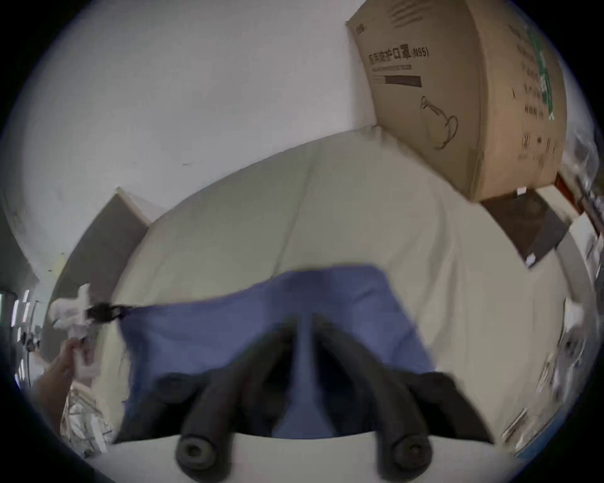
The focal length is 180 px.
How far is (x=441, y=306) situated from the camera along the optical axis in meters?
0.17

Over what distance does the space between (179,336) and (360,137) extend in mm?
854

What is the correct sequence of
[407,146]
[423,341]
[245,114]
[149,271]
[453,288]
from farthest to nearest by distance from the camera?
[245,114] > [149,271] > [407,146] > [453,288] > [423,341]

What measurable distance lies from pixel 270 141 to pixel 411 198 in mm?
651

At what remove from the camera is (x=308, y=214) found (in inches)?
15.24

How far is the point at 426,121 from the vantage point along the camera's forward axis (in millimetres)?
295

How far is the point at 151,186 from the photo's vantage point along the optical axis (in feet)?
2.64

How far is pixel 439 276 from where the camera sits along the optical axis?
19.7 cm

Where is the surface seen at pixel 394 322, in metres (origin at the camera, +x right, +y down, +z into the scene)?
(0.111, 0.097, 0.182)

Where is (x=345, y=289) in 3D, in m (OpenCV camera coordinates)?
(0.059, 0.064, 0.233)

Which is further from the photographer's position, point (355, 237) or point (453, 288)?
point (355, 237)

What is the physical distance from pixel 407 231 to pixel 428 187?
146 millimetres

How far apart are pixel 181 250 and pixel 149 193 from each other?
0.73 meters

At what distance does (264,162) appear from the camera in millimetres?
774

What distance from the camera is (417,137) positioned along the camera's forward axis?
0.38m

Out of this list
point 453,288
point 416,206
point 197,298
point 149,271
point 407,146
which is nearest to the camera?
point 453,288

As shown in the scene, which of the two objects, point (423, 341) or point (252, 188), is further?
point (252, 188)

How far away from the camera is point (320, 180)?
0.47 metres

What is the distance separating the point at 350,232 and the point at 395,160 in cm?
29.0

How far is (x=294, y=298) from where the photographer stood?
253 millimetres

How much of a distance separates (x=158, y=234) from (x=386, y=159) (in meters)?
1.12

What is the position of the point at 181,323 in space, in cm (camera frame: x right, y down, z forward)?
(-25.6, 17.4, 29.8)
